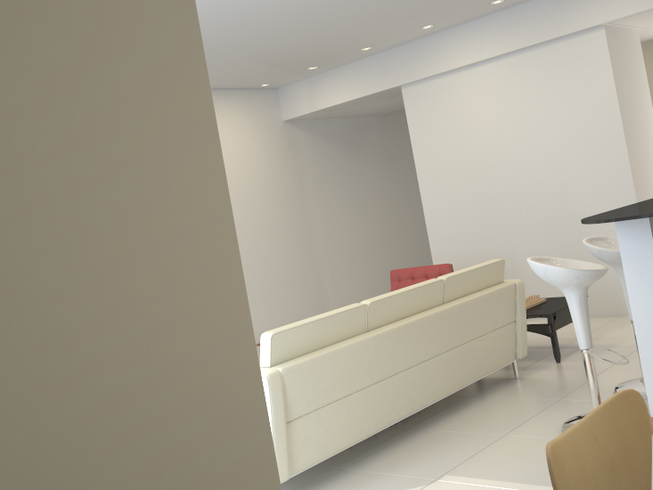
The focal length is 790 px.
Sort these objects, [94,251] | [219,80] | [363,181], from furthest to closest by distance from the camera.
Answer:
[363,181], [219,80], [94,251]

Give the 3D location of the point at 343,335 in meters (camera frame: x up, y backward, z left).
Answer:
(-0.52, -4.59, -0.10)

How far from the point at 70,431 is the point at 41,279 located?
32 cm

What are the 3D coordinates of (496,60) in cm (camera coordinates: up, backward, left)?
(191, -798, -176)

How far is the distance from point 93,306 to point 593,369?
11.3 feet

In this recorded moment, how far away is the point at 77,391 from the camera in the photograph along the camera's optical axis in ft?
5.62

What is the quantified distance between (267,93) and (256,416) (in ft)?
27.5

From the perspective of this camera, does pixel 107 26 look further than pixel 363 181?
No

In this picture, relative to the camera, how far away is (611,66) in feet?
23.5

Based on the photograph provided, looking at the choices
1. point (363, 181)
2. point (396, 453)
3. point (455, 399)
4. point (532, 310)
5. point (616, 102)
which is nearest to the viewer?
point (396, 453)

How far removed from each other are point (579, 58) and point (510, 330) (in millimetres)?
3073

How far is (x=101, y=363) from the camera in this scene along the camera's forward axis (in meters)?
1.76

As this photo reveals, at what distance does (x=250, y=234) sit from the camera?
31.6 ft

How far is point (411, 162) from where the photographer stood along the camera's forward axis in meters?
12.0

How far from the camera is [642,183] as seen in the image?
7.35 meters

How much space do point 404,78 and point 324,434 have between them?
5282mm

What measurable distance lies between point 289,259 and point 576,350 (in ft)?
14.5

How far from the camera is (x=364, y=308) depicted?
4691mm

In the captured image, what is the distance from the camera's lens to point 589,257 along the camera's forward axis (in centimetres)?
764

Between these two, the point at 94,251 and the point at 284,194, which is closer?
the point at 94,251

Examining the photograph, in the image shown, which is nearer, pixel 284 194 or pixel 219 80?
pixel 219 80

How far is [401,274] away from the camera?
773cm

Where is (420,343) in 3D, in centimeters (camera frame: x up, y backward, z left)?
(-62, -499, -60)
